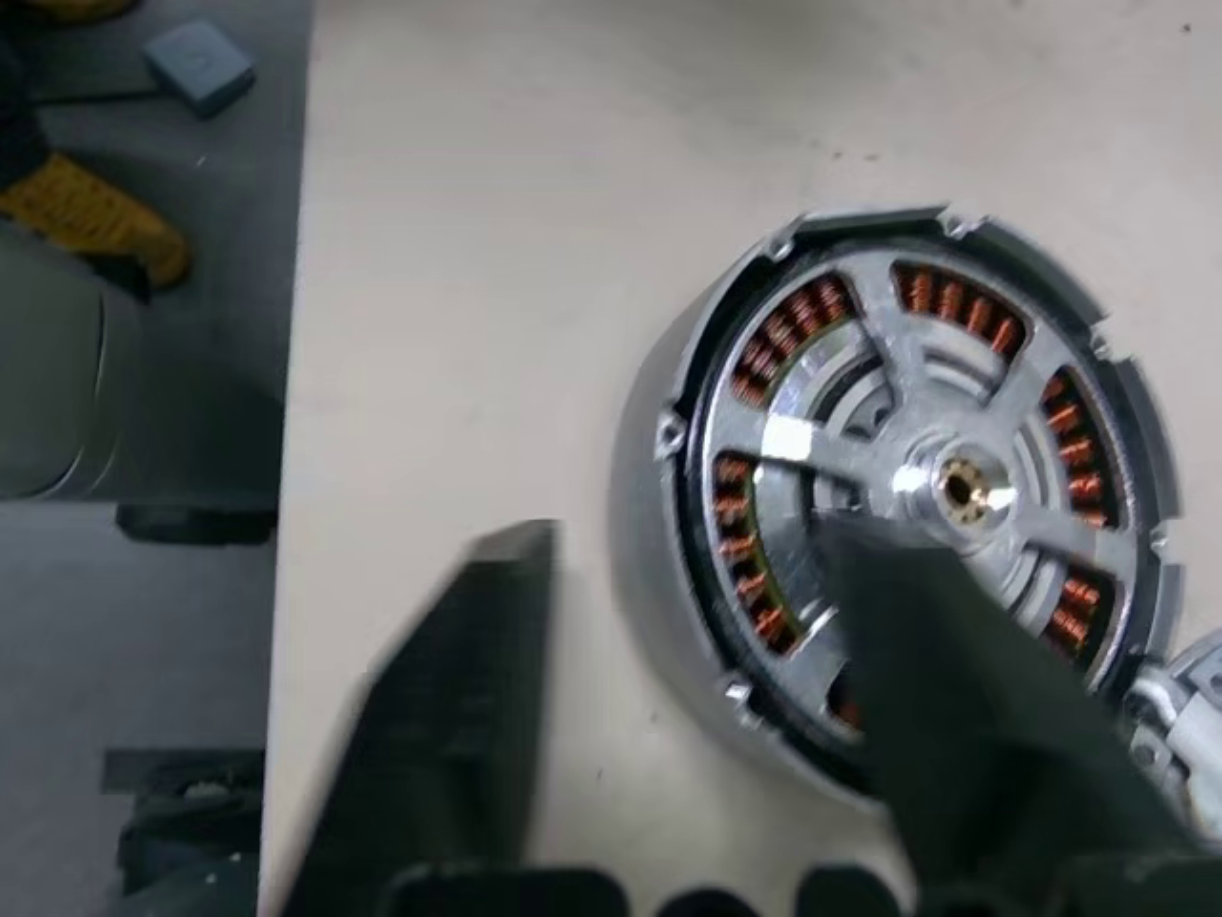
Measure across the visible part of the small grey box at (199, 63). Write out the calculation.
Physical span ≈ 8.7 cm
Edge pixels: (170, 92), (226, 37)
Span in pixels = sqrt((226 - 170)^2 + (92 - 37)^2) = 78 px
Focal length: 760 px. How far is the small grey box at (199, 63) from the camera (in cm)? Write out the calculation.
Distance = focal length * physical span / span in pixels = 760 * 8.7 / 78 = 84.8 cm
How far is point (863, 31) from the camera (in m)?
0.152
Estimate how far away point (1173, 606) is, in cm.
12.0
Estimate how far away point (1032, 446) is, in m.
0.120
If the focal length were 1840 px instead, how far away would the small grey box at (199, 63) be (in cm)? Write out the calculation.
Distance = focal length * physical span / span in pixels = 1840 * 8.7 / 78 = 205.2 cm
